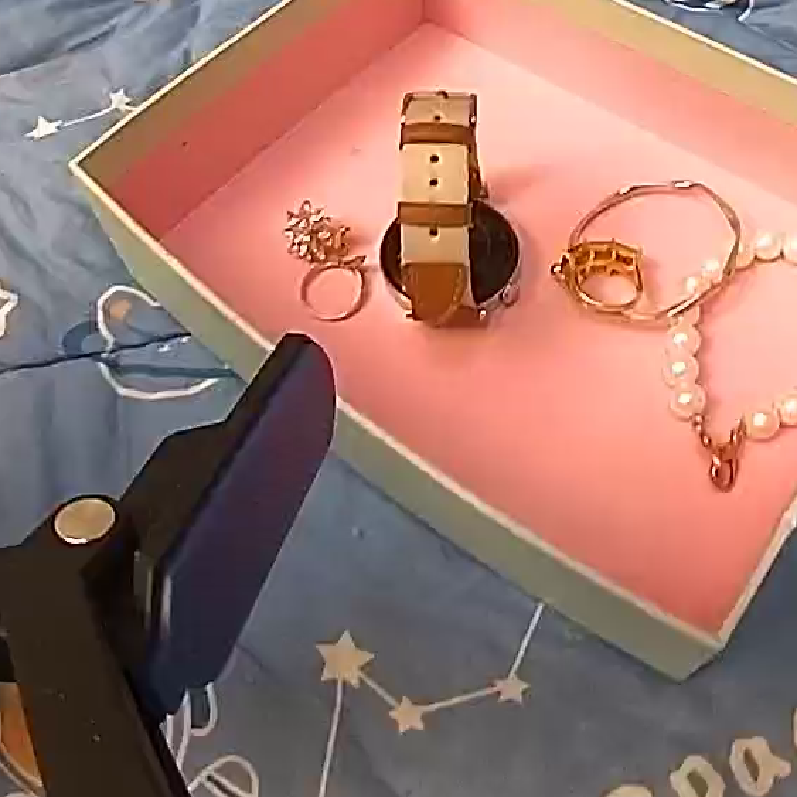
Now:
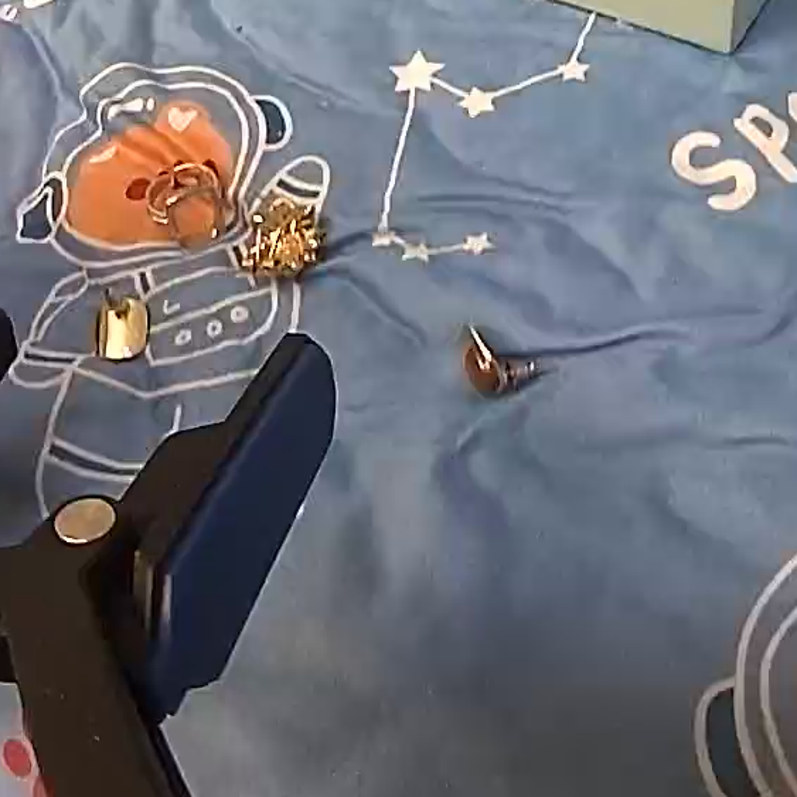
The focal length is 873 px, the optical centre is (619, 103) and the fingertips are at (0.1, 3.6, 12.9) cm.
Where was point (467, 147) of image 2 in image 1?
[396, 771]
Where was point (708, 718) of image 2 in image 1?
out of view
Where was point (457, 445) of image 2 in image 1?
out of view
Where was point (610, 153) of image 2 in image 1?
out of view
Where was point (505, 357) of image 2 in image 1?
out of view
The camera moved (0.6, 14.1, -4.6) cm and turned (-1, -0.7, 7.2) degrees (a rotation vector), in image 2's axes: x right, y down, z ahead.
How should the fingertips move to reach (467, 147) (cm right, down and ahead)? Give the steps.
Same point in image 1: (396, 771)
Lens distortion: too large to triangulate
Depth by eye ≈ 19.5 cm
Right of the camera = (x - centre x) × depth / focal length = (467 - 619) × 19.5 / 873 = -3.4 cm
Down from the camera = (y - centre y) × depth / focal length = (147 - 103) × 19.5 / 873 = 1.0 cm
Offset = (right, down, depth) - fingertips = (-3.4, 1.0, 19.5) - (0.1, 3.6, 12.9) = (-3.5, -2.6, 6.6) cm
Between the fingers? no
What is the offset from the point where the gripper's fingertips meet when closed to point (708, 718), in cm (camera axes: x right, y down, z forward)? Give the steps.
Same point in image 1: out of view, so can't triangulate
Depth by eye ≈ 11.0 cm
Right of the camera ≈ 1.4 cm
Down from the camera ≈ 9.5 cm
Offset = (right, down, depth) - fingertips = (1.4, 9.5, 11.0) - (0.1, 3.6, 12.9) = (1.3, 5.9, -1.9) cm
Between the fingers? no
